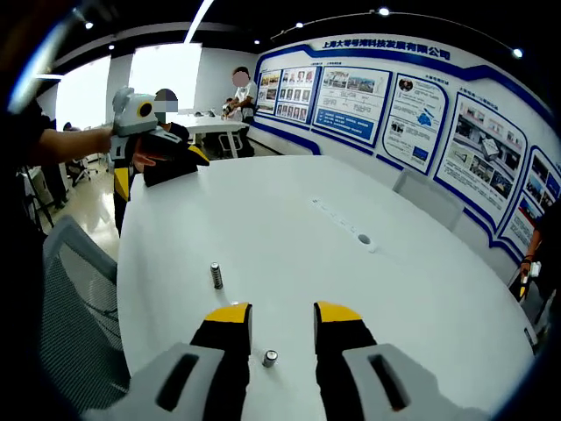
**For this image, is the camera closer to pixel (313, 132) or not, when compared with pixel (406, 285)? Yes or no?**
no

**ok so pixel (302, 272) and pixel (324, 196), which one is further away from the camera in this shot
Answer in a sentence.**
Comparing pixel (302, 272) with pixel (324, 196), the object at greater depth is pixel (324, 196).

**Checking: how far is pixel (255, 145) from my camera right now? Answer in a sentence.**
The camera sees pixel (255, 145) at a depth of 428.1 cm.

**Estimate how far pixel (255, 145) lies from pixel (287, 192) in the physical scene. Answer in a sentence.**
A string stretched from pixel (287, 192) to pixel (255, 145) would measure 407.1 cm.

